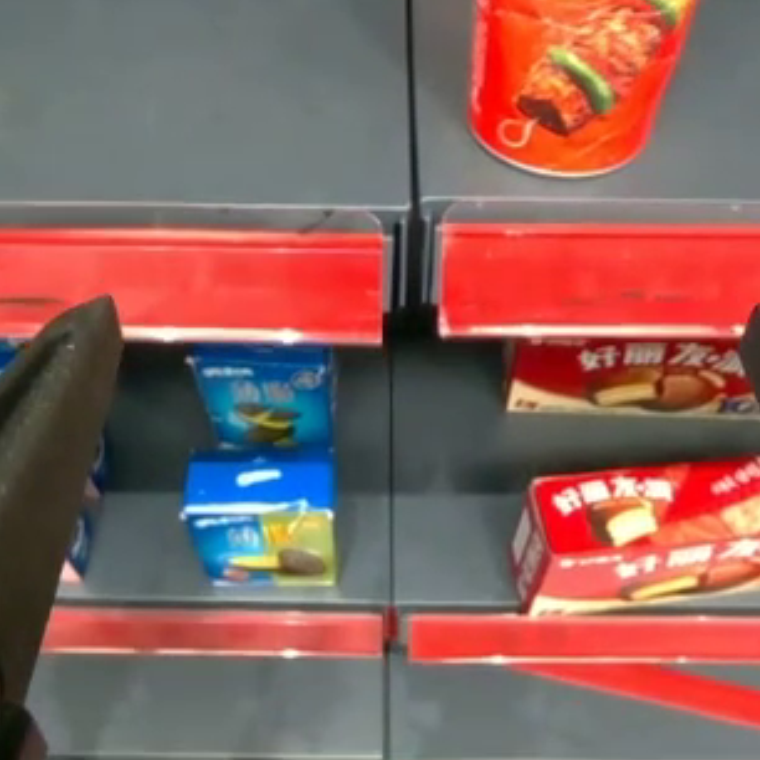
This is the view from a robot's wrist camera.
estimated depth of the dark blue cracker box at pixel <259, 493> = 49 centimetres.
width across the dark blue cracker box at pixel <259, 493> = 9 centimetres.
